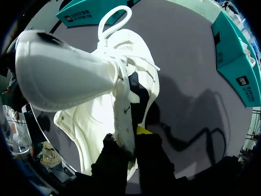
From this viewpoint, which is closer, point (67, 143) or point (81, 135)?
point (81, 135)

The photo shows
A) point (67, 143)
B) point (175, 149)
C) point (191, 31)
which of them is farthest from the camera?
point (67, 143)

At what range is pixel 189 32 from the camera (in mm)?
197

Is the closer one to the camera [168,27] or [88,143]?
[88,143]

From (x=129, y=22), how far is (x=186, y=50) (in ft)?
0.71

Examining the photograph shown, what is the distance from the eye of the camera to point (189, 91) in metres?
0.18

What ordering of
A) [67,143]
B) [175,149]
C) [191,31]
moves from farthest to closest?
[67,143]
[191,31]
[175,149]

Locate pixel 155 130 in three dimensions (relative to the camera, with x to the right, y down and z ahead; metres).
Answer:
(0.054, 0.088, 0.188)

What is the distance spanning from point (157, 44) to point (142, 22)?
120mm

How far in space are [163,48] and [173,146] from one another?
0.873 ft

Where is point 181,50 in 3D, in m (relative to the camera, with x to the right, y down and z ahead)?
(0.143, -0.124, 0.197)

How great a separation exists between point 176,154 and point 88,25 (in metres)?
0.57

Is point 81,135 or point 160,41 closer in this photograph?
point 81,135

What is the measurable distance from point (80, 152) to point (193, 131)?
0.33 metres

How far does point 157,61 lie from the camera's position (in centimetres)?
20.4

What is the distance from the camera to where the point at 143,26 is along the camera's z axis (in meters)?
0.22

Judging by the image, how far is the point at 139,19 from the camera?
0.742ft

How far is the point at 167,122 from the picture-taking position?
187mm

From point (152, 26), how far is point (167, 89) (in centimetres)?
21.3

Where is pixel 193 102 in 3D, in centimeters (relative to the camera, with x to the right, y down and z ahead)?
(15.5, 2.2, 18.1)

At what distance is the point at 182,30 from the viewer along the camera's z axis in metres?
0.20

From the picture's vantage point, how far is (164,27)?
0.21 metres

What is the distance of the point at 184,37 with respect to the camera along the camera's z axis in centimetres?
19.9
